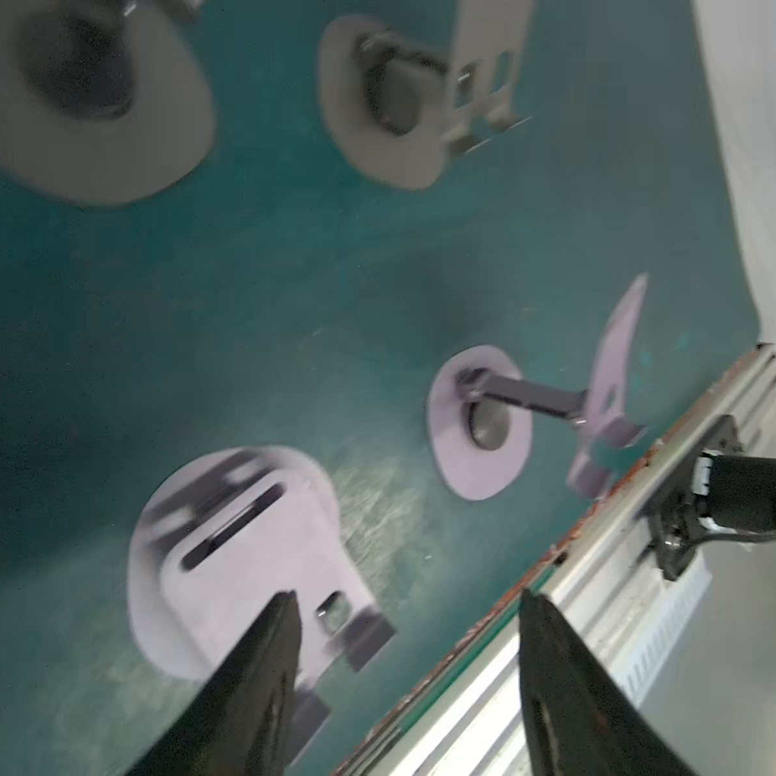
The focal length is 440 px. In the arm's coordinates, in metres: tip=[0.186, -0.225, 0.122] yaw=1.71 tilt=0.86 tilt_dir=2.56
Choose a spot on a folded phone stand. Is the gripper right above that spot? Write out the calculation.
Folded phone stand: at (243, 537)
Where the gripper would land: (269, 542)
Error right in the picture ≈ -0.010 m
Error up in the picture ≈ 0.002 m
Picture right, in the arm's axes = (cos(yaw), sin(yaw)) = (cos(1.71), sin(1.71)) = (-0.139, 0.990)
Picture up, in the arm's axes = (-sin(yaw), cos(yaw)) = (-0.990, -0.139)
Move = error right × picture right + error up × picture up = -0.010 × (-0.139, 0.990) + 0.002 × (-0.990, -0.139) = (-0.001, -0.010) m
New position = tip + move = (0.186, -0.225) + (-0.001, -0.010) = (0.185, -0.235) m
Length of the move = √((-0.001)² + (-0.010)²) = 0.010 m
Lined up (within 0.02 m)? 0.010 < 0.02, so yes
